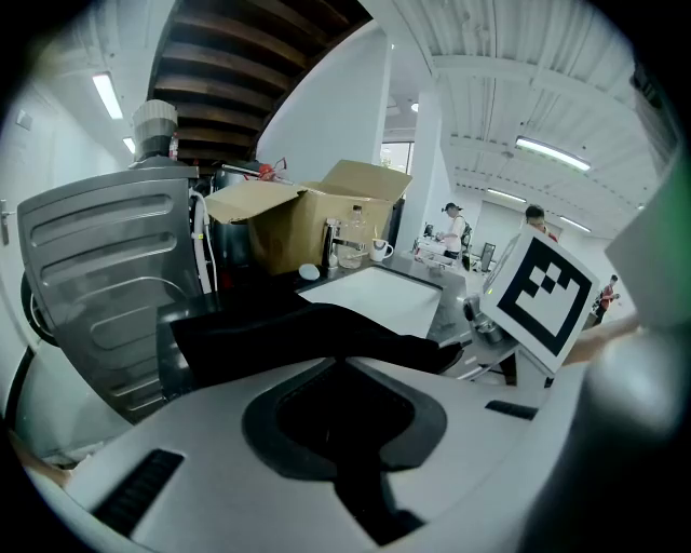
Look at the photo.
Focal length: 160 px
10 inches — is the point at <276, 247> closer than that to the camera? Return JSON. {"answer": false}
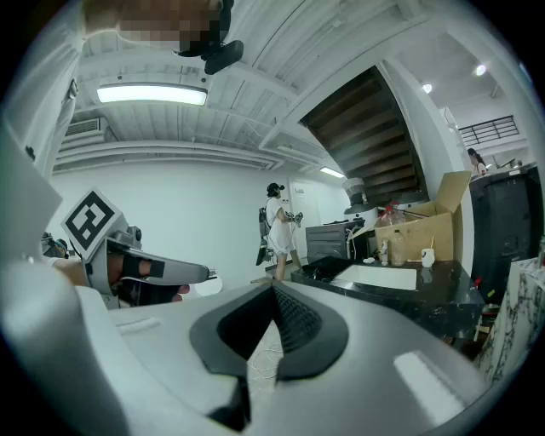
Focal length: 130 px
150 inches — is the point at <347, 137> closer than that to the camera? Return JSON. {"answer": true}
